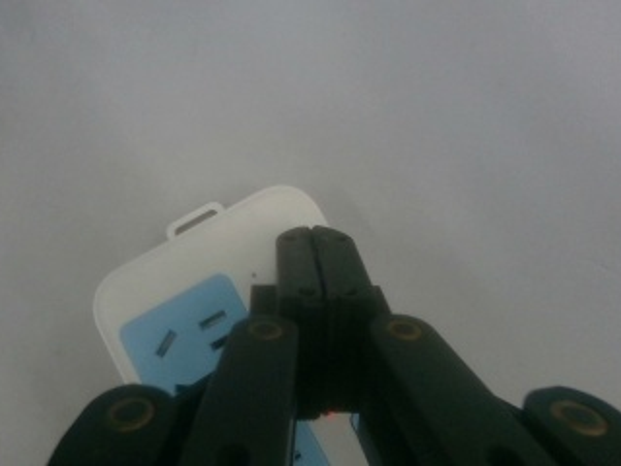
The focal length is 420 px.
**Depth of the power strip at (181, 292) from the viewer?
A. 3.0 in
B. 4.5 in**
B

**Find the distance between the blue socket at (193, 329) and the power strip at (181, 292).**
0.4 in

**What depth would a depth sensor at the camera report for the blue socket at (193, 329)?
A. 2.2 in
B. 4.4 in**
B

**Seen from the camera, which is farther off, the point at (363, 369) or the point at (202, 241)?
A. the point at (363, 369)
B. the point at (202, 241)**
B

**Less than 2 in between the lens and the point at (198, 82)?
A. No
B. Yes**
A

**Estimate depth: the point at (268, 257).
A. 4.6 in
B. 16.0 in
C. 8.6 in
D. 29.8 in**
A

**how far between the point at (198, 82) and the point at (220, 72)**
0.3 in

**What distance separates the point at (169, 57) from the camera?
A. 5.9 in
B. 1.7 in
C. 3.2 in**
A

